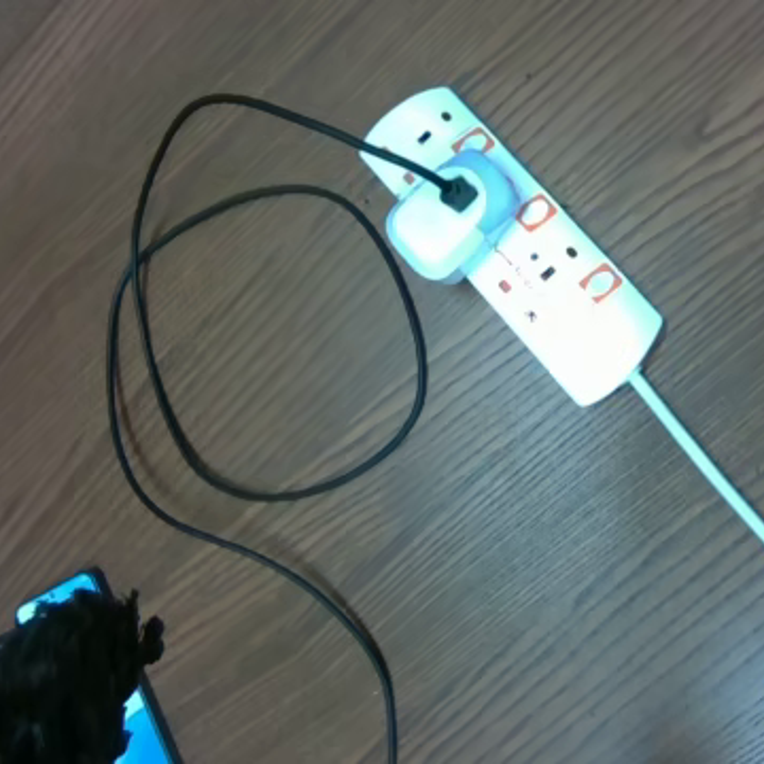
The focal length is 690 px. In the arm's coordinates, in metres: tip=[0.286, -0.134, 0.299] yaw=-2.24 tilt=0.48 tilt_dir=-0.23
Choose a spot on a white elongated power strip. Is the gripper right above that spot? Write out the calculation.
White elongated power strip: pixel (546, 276)
Spot straight below the gripper: (593, 439)
Offset right in the image ≈ -0.025 m
Offset up in the image ≈ 0.091 m
Image right, in the arm's axes = (cos(yaw), sin(yaw)) = (cos(-2.24), sin(-2.24)) = (-0.620, -0.784)
Image up, in the arm's axes = (-sin(yaw), cos(yaw)) = (0.784, -0.620)
Move = offset right * image right + offset up * image up = -0.025 * (-0.620, -0.784) + 0.091 * (0.784, -0.620) = (0.087, -0.037) m
New position = tip + move = (0.286, -0.134) + (0.087, -0.037) = (0.373, -0.171) m
Distance to move = sqrt(0.087^2 + (-0.037)^2) = 0.095 m
Lined up (within 0.02 m)? 0.095 >= 0.02, so no
